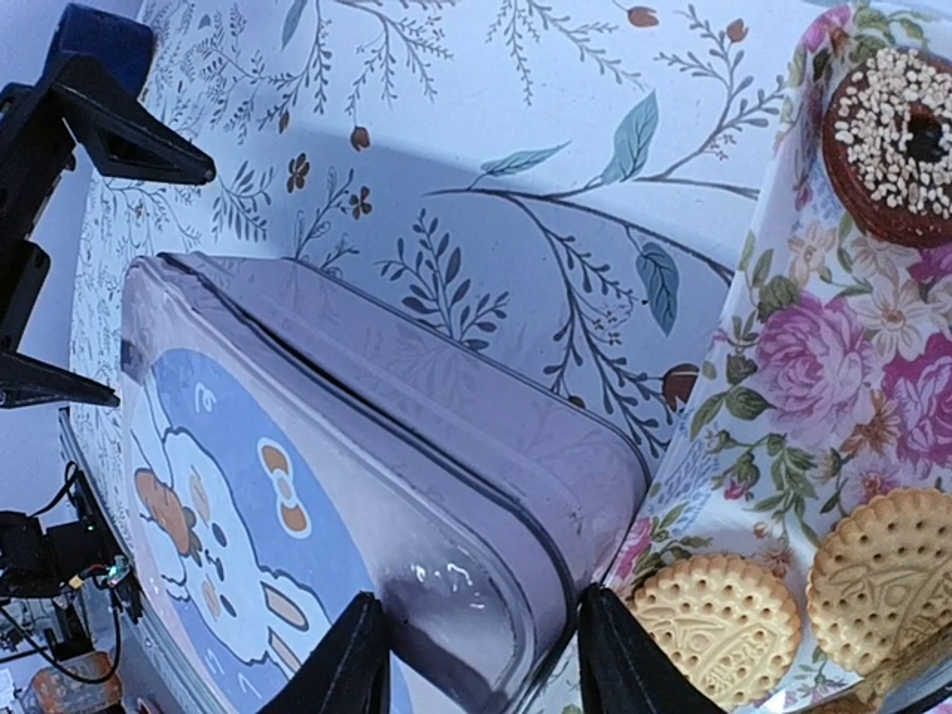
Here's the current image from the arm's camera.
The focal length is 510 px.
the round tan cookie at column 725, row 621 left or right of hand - Right.
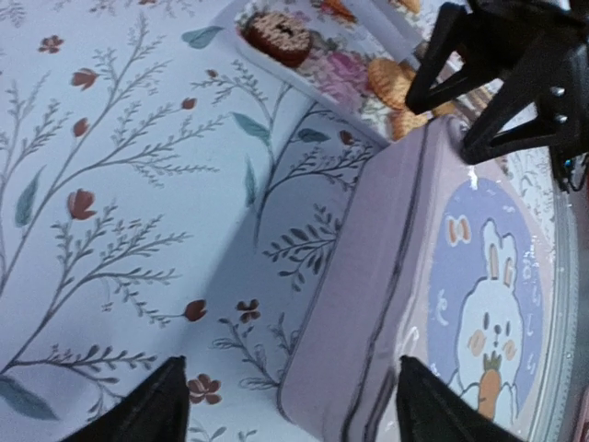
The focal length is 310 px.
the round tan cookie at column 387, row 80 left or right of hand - Right.
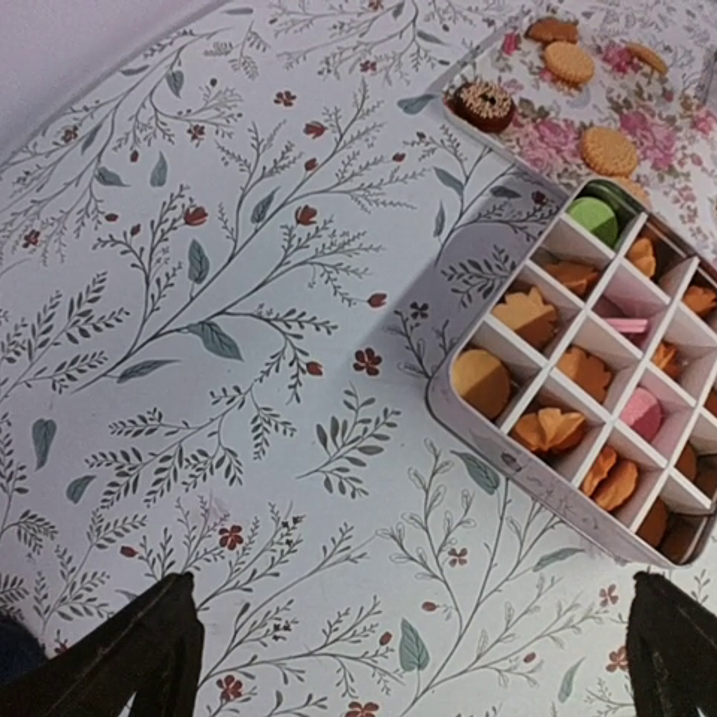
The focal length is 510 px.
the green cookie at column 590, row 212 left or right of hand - Right.
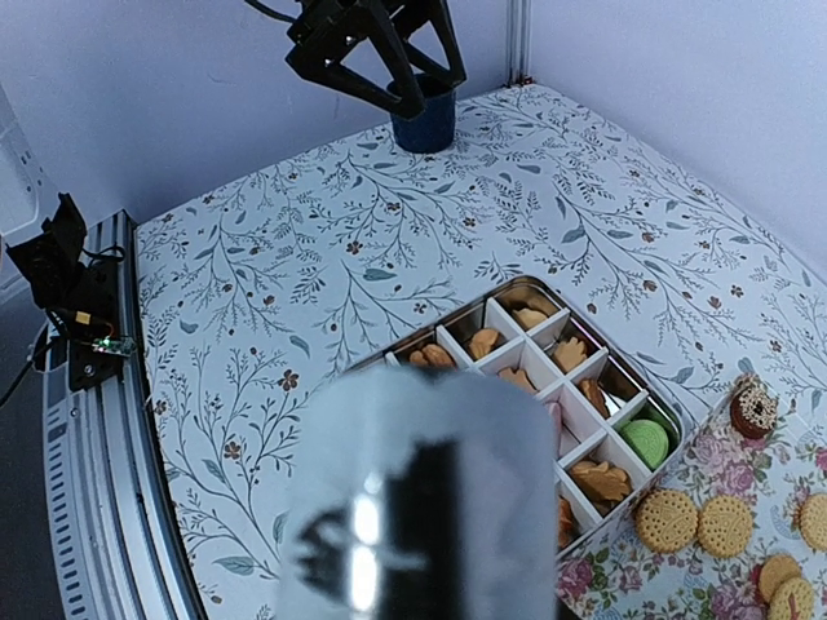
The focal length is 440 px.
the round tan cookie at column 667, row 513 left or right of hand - Right.
